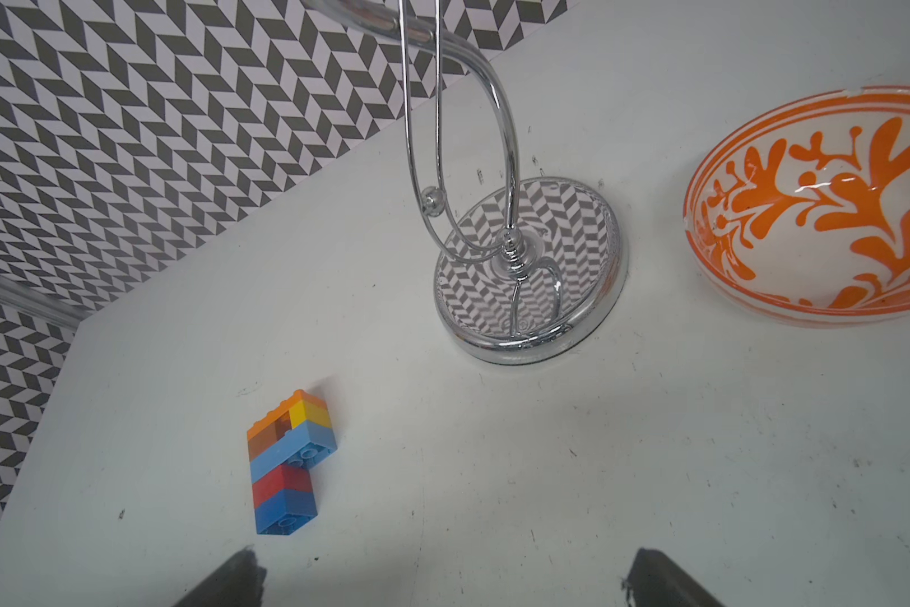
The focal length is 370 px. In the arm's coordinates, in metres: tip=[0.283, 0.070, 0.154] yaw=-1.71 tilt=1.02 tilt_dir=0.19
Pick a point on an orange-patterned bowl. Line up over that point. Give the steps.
Orange-patterned bowl: pixel (815, 214)
Spot straight below the gripper: (556, 565)
Offset right in the image ≈ 0.158 m
Offset up in the image ≈ 0.154 m
Image right, in the arm's axes = (cos(yaw), sin(yaw)) = (cos(-1.71), sin(-1.71)) = (-0.139, -0.990)
Image up, in the arm's axes = (-sin(yaw), cos(yaw)) = (0.990, -0.139)
Move = offset right × image right + offset up × image up = 0.158 × (-0.139, -0.990) + 0.154 × (0.990, -0.139) = (0.130, -0.178) m
New position = tip + move = (0.283, 0.070) + (0.130, -0.178) = (0.413, -0.108) m
Length of the move = √(0.130² + (-0.178)²) = 0.220 m
Already lined up (within 0.02 m)? 0.220 ≥ 0.02, so no
